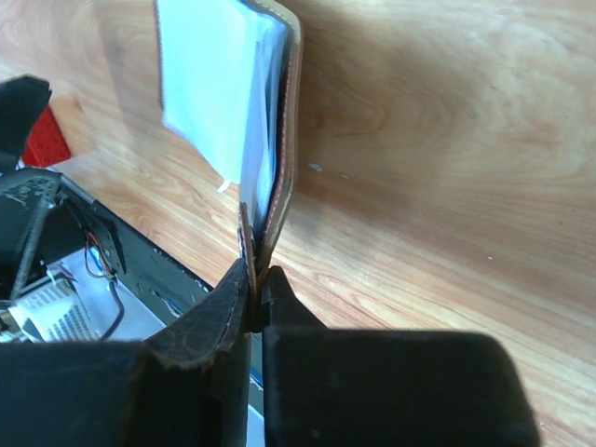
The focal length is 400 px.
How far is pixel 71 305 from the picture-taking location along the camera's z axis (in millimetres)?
848

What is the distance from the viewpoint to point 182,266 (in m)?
0.344

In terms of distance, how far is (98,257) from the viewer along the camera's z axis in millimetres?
532

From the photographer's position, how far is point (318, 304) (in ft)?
0.720

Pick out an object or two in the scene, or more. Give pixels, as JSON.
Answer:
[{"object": "brown cover", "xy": [288, 177]}]

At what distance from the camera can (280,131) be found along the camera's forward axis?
5.29 inches

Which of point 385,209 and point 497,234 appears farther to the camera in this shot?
point 385,209

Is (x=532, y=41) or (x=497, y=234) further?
(x=497, y=234)

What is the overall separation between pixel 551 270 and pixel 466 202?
3.2 cm

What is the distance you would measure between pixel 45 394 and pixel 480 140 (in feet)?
0.403

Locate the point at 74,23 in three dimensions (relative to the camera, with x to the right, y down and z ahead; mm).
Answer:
(-159, -143, 273)

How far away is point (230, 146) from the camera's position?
194 millimetres

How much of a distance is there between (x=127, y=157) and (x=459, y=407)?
329mm

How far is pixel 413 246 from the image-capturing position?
0.513 feet

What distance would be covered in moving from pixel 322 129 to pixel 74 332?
900 millimetres

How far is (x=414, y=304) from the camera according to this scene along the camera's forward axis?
0.556ft

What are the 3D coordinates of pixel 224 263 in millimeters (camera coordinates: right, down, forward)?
(-52, 28, 278)

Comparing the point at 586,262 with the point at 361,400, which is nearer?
the point at 361,400
